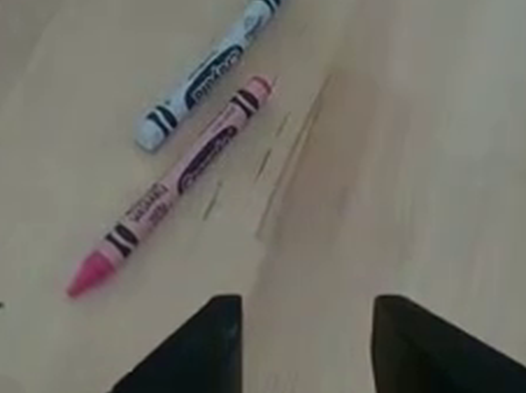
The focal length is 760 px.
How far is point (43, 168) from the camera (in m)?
0.23
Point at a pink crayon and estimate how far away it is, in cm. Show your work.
Location: (154, 205)
Edges: (70, 296), (268, 83)
Size in pixels = √((268 − 70)² + (296 − 83)²) = 291 px
Physical size ≈ 9.4 cm
Distance = focal length × physical size / size in pixels = 760 × 9.4 / 291 = 24.5 cm
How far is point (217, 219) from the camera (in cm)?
23.4
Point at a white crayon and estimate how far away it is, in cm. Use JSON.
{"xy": [164, 117], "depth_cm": 23.7}
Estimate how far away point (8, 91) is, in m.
0.23
